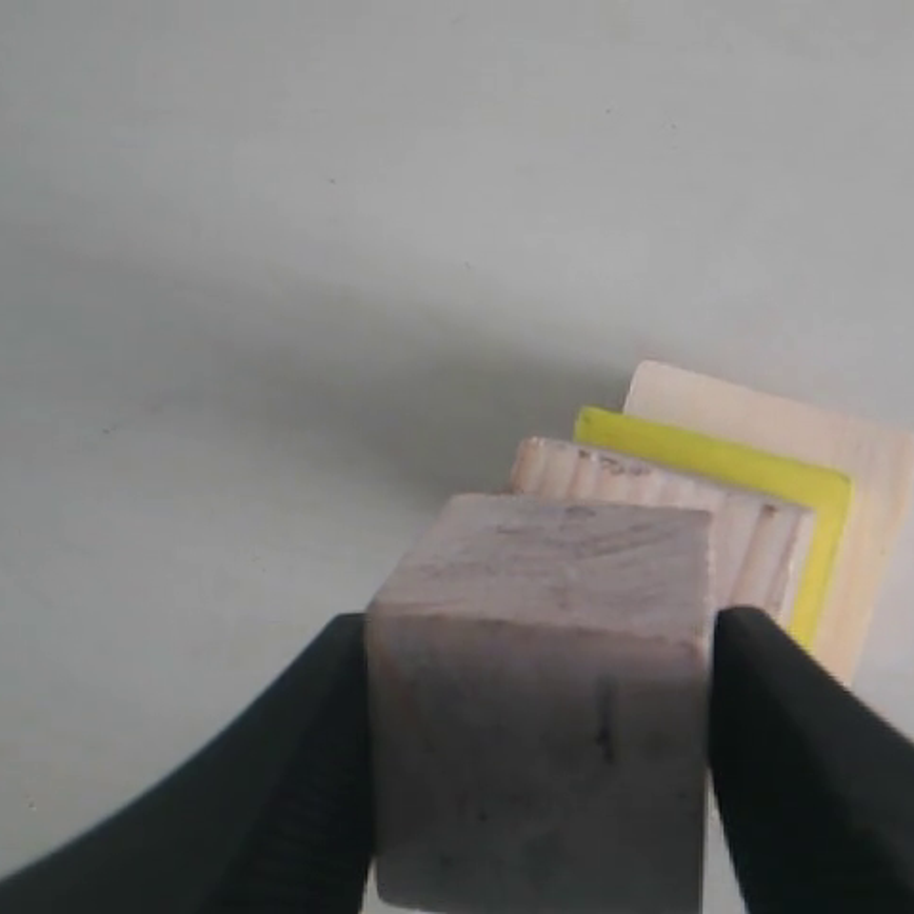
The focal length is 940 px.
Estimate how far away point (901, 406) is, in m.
0.319
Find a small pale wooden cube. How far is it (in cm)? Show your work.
Pixel: (536, 636)
Edges: (372, 704), (705, 704)
Size in pixels = 705 − 372 = 333 px
Real size ≈ 3.6 cm
Depth = focal length × real size ÷ size in pixels = 940 × 3.6 ÷ 333 = 10.2 cm
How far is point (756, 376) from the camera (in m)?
0.335
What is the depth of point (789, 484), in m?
0.193
